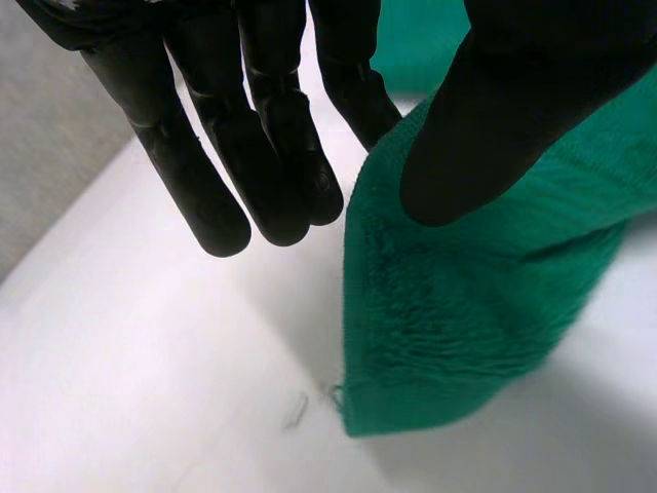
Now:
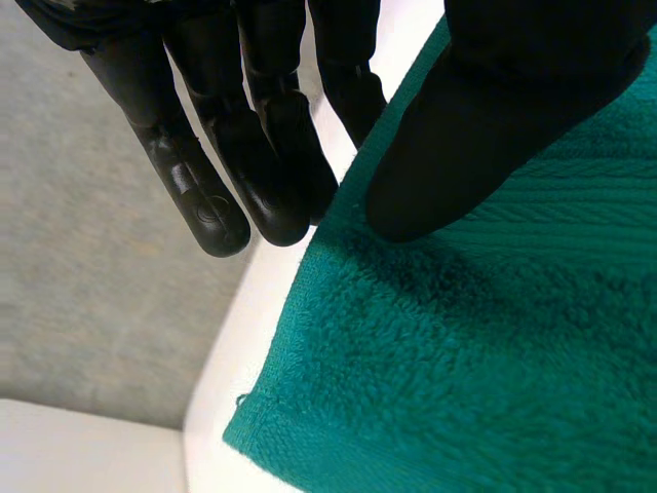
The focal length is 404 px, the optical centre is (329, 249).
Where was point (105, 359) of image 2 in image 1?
out of view
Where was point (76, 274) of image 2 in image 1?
out of view
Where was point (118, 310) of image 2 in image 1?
out of view
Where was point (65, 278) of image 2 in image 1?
out of view
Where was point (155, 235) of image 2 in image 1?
[24, 90]
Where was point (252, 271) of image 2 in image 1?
[126, 166]
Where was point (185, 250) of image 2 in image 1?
[56, 119]
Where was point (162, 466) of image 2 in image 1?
out of view
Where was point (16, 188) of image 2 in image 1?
out of view
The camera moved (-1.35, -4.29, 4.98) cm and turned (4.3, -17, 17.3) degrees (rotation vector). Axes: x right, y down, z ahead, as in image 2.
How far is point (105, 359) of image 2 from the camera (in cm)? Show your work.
Same point in image 1: out of view, so can't triangulate
Depth ≈ 58.6 cm
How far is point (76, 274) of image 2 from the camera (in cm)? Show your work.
Same point in image 1: out of view, so can't triangulate
Depth ≈ 55.4 cm
